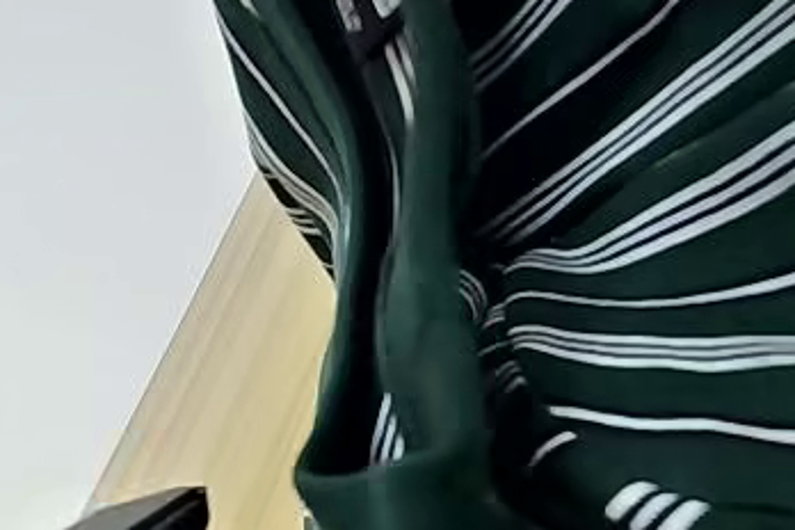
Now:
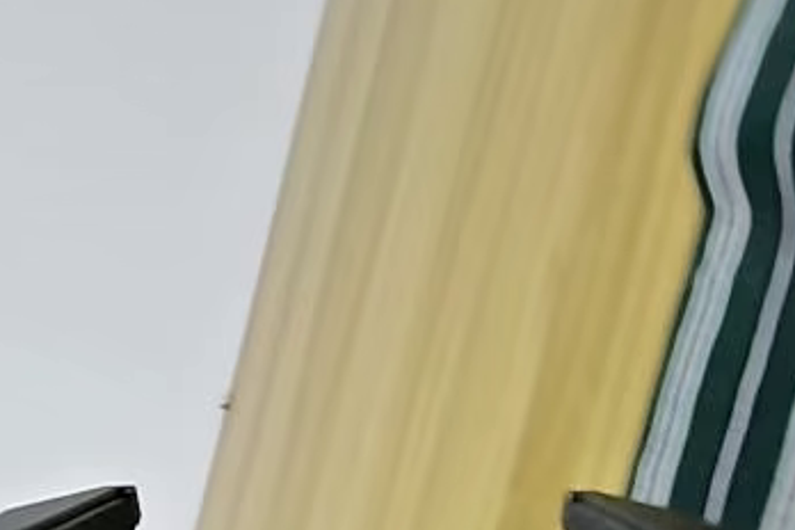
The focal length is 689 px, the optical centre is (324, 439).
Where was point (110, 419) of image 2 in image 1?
out of view
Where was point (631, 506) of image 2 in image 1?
on the gripper
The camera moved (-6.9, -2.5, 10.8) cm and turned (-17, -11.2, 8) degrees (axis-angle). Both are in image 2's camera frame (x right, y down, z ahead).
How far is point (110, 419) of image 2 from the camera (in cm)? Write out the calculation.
Match in image 1: out of view, so can't triangulate
Estimated depth ≈ 62.4 cm
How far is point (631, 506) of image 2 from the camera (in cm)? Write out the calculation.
Match in image 1: it moves with the camera, so can't triangulate
Estimated depth ≈ 8.8 cm
